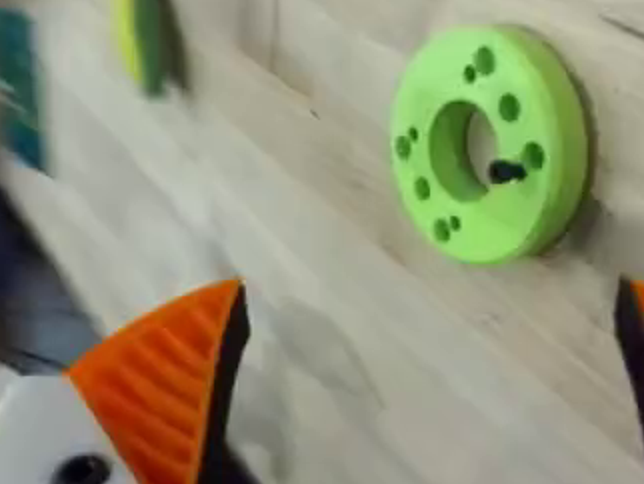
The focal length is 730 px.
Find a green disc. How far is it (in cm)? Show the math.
Position in the image: (487, 71)
Opposite edges: (489, 27), (489, 263)
Apparent size = 263 - 27 = 236 px
True size ≈ 8.7 cm
Distance = focal length * true size / apparent size = 730 * 8.7 / 236 = 26.9 cm
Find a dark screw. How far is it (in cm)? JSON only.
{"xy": [69, 483], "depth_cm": 13.4}
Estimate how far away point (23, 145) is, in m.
0.82
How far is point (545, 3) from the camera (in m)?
0.27
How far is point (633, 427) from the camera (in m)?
0.27
